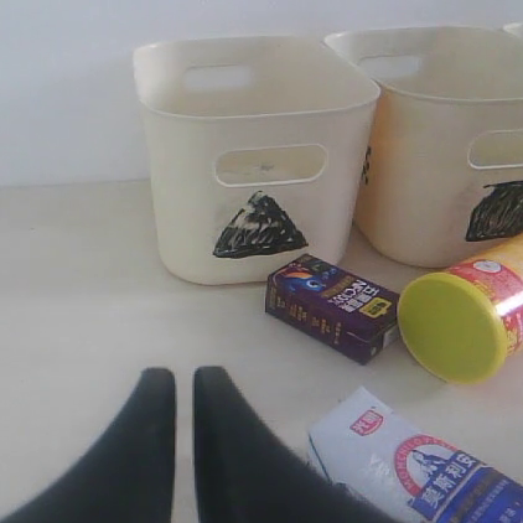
In which direction and by how much should the end effector translate sideways to align with the purple carton at (341,309) in cm?
Answer: 10.0 cm right
In which direction and by how much should the end effector translate sideways to align with the yellow tube in cm?
Answer: 15.6 cm right
So how far away from us is the yellow tube in this picture in cm?
Answer: approx. 34.1 cm
What's the approach-axis offset to the purple carton at (341,309) from the fingertips in cm?
Answer: approx. 26.4 cm
